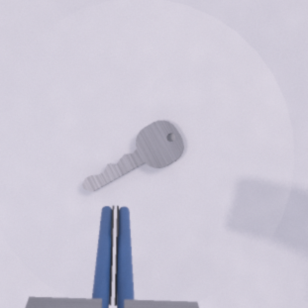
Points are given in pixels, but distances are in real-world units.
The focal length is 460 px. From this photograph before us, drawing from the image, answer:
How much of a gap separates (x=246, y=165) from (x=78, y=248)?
0.290 feet

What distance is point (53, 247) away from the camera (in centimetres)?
22.6

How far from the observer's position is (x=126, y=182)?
222 mm

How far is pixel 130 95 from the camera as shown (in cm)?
22.4

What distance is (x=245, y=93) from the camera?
21.7cm

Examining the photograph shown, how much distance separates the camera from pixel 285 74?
21.4 centimetres

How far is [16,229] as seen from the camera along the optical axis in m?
0.23

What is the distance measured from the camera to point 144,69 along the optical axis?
224 millimetres

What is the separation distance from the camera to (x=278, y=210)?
0.697ft

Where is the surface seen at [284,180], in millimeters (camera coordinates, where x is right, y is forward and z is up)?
(58, 213, -12)

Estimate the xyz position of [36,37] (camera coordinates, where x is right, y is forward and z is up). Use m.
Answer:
(-0.060, 0.233, 0.060)

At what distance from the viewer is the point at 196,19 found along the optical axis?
0.728 ft

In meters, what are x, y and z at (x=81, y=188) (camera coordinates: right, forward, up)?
(-0.035, 0.225, -0.017)
